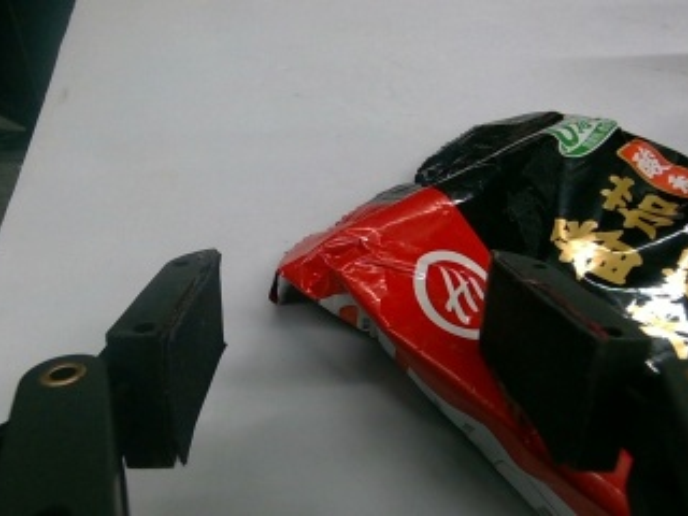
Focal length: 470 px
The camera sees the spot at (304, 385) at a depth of 0.126 m.
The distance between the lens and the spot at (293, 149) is 0.197 m.
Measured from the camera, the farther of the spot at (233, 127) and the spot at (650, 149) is the spot at (233, 127).
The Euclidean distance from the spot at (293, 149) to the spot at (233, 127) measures 0.031 m.
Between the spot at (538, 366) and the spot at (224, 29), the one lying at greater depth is the spot at (224, 29).
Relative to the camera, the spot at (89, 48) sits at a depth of 0.244 m.
